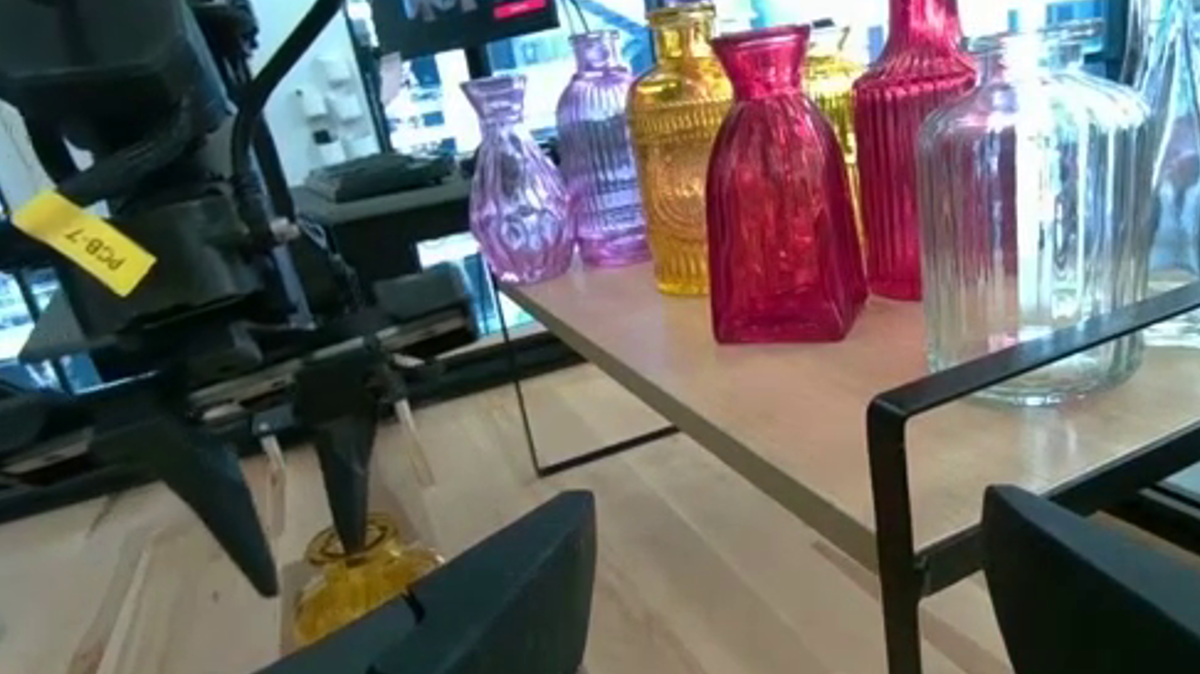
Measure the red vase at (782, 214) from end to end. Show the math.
Actual size ~ 11.2 cm
Endpoints: (771, 27), (791, 343)
Size in pixels = sqrt((791 - 771)**2 + (343 - 27)**2) = 317 px
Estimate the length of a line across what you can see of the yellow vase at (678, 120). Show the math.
Actual size ~ 12.7 cm
Endpoints: (657, 285), (693, 5)
Size in pixels = sqrt((693 - 657)**2 + (285 - 5)**2) = 282 px
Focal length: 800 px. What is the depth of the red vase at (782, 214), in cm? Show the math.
Depth = focal length * actual size / size in pixels = 800 * 11.2 / 317 = 28.3 cm
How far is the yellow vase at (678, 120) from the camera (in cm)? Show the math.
Depth = focal length * actual size / size in pixels = 800 * 12.7 / 282 = 36.0 cm
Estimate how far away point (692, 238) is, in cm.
37.2
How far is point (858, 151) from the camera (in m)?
0.325
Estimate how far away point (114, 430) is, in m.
0.277
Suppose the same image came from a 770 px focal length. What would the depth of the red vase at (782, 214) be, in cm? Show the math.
Depth = focal length * actual size / size in pixels = 770 * 11.2 / 317 = 27.2 cm
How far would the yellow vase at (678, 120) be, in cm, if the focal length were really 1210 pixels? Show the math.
Depth = focal length * actual size / size in pixels = 1210 * 12.7 / 282 = 54.5 cm
